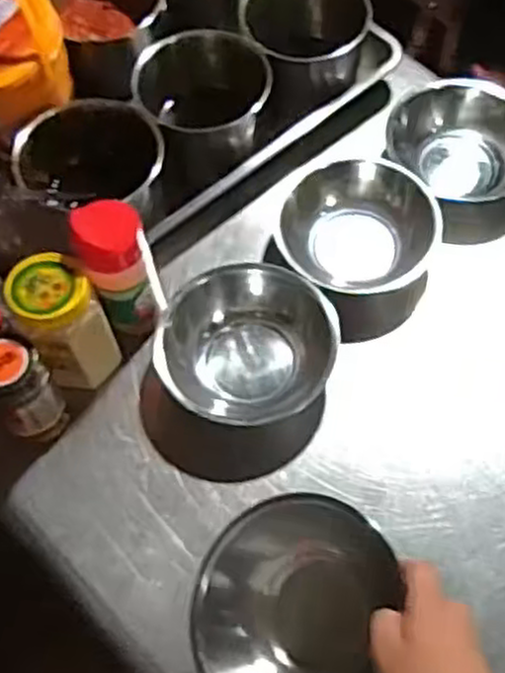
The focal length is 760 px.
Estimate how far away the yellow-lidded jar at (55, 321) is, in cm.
76.9
